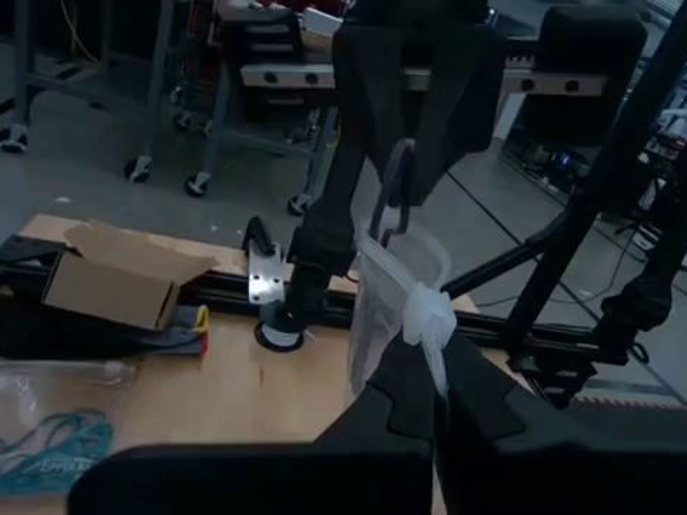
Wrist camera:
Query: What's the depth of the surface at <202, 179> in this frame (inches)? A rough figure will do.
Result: ~103 inches
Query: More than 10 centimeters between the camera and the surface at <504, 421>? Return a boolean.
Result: false
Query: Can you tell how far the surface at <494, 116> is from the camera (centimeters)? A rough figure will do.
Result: ~21 centimeters
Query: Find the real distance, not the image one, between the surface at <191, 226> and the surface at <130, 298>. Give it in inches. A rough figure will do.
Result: ~76 inches
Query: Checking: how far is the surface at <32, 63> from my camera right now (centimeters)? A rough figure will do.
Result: ~241 centimeters
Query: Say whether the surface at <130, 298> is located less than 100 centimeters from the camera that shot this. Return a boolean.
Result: true
